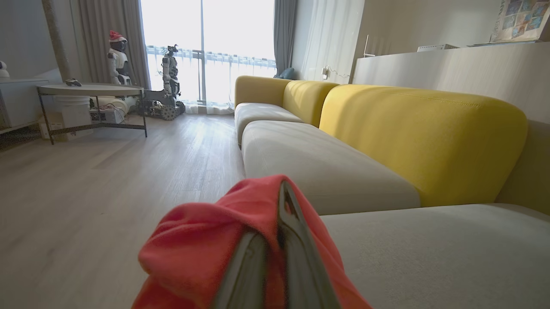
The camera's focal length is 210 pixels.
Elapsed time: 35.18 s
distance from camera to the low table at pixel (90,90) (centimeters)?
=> 171cm
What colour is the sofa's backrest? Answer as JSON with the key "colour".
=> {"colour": "yellow"}
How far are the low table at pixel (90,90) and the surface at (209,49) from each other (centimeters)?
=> 214cm
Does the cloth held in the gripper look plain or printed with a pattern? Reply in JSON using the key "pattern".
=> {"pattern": "plain"}
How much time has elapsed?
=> 35.18 s
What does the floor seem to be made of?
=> It seems to be made of wood or wood-look planks.
